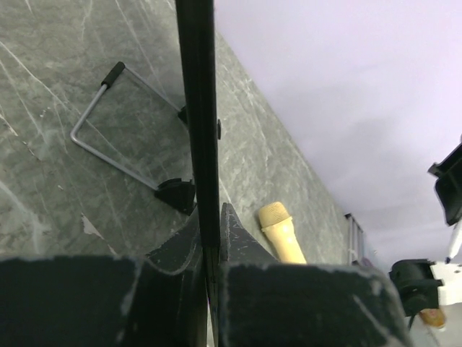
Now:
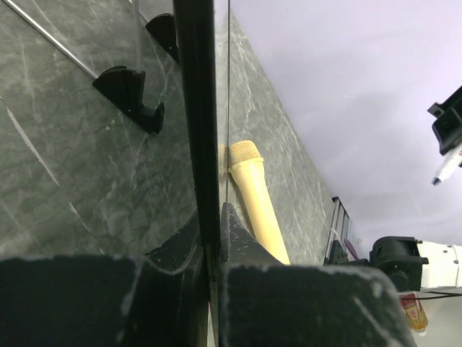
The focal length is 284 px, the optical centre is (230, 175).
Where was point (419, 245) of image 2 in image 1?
[432, 267]
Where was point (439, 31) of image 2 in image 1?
[428, 62]
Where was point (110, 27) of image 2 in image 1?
[156, 132]
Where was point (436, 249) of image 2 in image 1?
[448, 270]
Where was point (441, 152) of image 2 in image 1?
[448, 223]
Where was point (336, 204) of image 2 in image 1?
[349, 221]
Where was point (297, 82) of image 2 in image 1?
[301, 114]
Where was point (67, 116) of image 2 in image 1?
[148, 233]
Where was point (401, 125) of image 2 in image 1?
[403, 145]
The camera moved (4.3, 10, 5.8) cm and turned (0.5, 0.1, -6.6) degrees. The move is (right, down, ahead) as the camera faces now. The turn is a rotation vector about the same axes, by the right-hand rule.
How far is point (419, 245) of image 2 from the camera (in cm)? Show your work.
In image 1: (432, 267)
Lens distortion: small
Corrected for the turn = (432, 267) rotated by (-0.5, -0.1, 6.6) degrees = (420, 292)
Disparity in y = 292 - 245 = 47 px
Pixels from centre = 292 - 175 = 117 px
Depth = (focal length * move down - pixels from centre * move ahead) / disparity = (284 * 10 - 117 * 5.8) / 47 = (2840 - 678.6) / 47 = 2161.4 / 47 = 46.0 cm
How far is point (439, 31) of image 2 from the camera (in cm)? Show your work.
In image 1: (428, 62)
Lens distortion: small
Corrected for the turn = (428, 62) rotated by (-0.5, -0.1, 6.6) degrees = (438, 88)
Disparity in y = 88 - 31 = 57 px
Pixels from centre = 88 - 175 = -87 px
Depth = (focal length * move down - pixels from centre * move ahead) / disparity = (284 * 10 - (-87) * 5.8) / 57 = (2840 - (-504.6)) / 57 = 3344.6 / 57 = 58.7 cm
